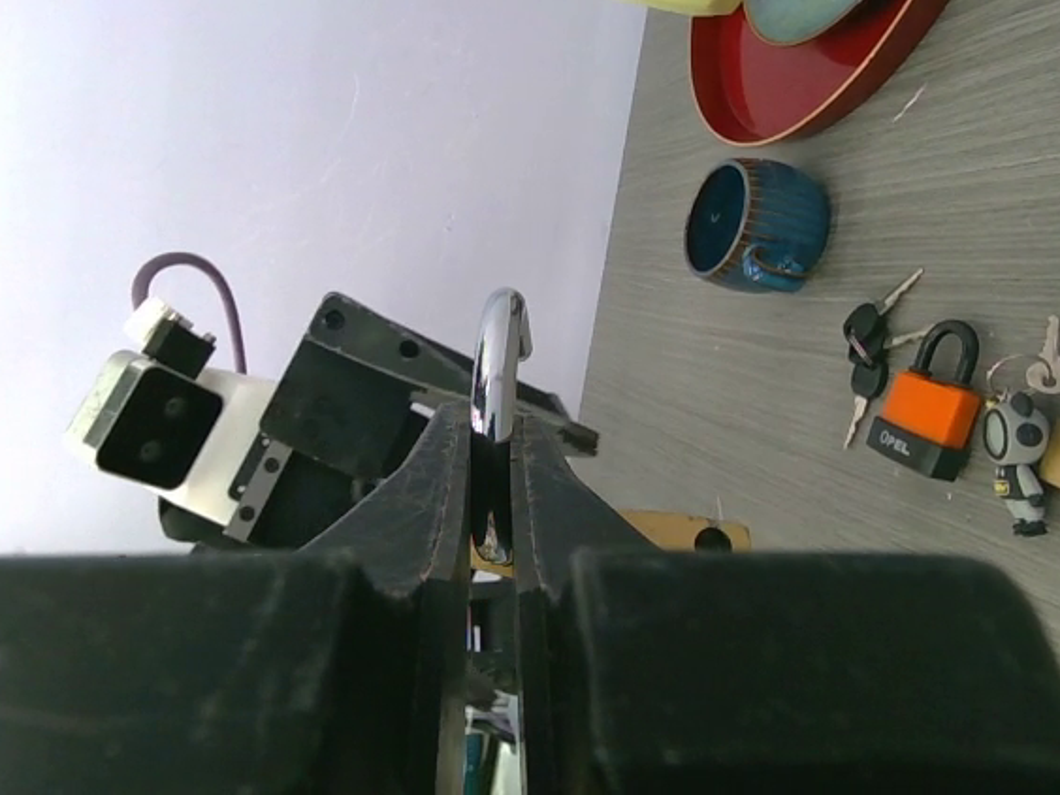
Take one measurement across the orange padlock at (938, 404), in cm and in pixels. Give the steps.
Real size: about 6.8 cm
Edges: (907, 465), (976, 333)
Size in pixels = sqrt((976 - 907)^2 + (465 - 333)^2) = 149 px
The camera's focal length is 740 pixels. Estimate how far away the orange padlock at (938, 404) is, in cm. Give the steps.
Distance = focal length * real size / size in pixels = 740 * 6.8 / 149 = 33.8 cm
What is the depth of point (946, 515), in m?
0.345
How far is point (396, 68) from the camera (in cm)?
81.1
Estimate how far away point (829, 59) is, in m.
0.473
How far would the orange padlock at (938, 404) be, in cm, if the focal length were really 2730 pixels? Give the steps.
Distance = focal length * real size / size in pixels = 2730 * 6.8 / 149 = 124.6 cm
